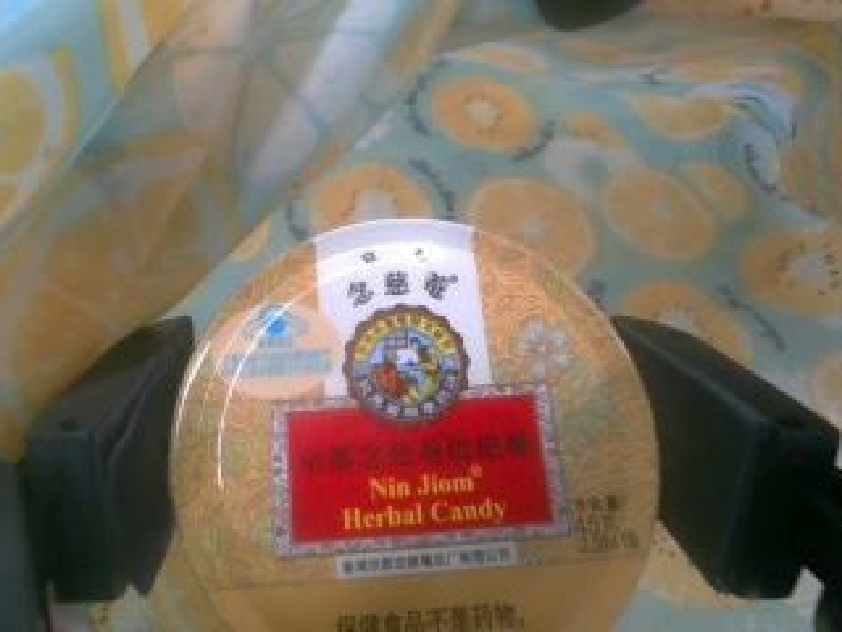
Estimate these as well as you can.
Report the depth value at the red label at x=440, y=477.
A) 3 centimeters
B) 2 centimeters
C) 7 centimeters
C)
What's the overall length of the red label at x=440, y=477?
A) 3 centimeters
B) 2 centimeters
C) 1 centimeter
A)
